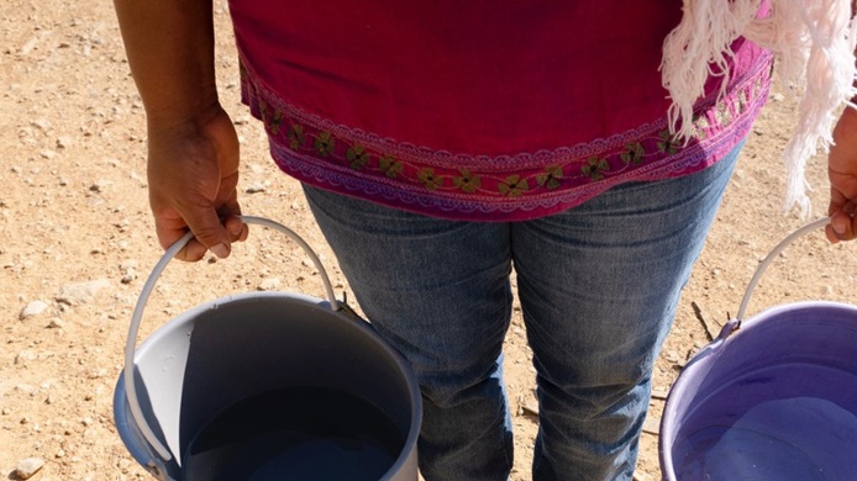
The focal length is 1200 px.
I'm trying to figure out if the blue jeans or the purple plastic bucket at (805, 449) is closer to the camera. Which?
the blue jeans
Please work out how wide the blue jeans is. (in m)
approx. 0.40 meters
